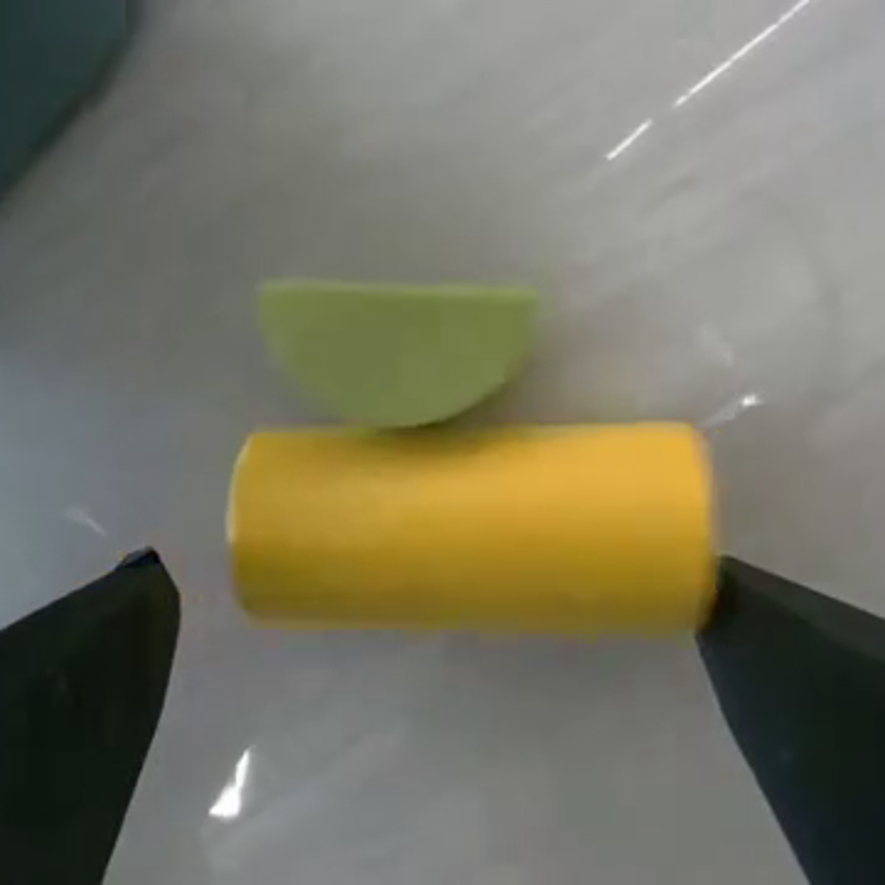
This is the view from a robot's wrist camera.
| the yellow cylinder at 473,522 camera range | 11cm |
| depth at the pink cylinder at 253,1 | no pink cylinder in this image |
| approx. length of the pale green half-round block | 4cm |
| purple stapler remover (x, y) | not in frame |
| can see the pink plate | no |
